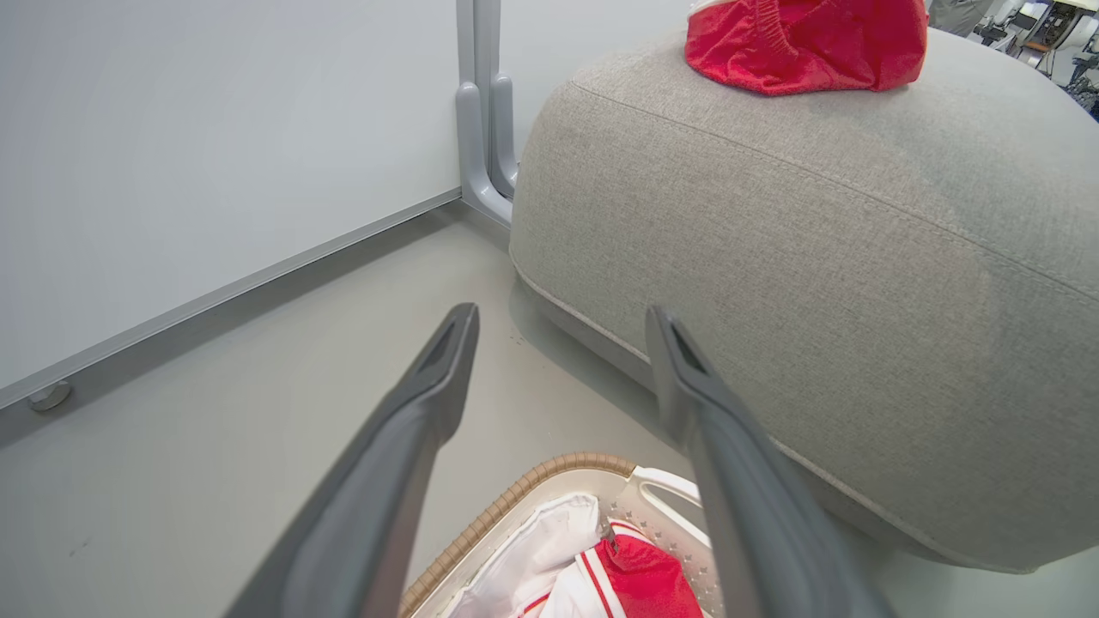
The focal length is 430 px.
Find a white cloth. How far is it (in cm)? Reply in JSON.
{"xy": [550, 536], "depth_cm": 31.4}
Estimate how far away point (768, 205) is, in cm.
30.0
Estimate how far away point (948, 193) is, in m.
0.254
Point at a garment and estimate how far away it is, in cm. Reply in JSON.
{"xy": [799, 39], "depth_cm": 30.9}
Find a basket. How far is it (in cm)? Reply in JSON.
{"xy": [507, 507], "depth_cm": 27.3}
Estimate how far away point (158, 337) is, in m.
0.452
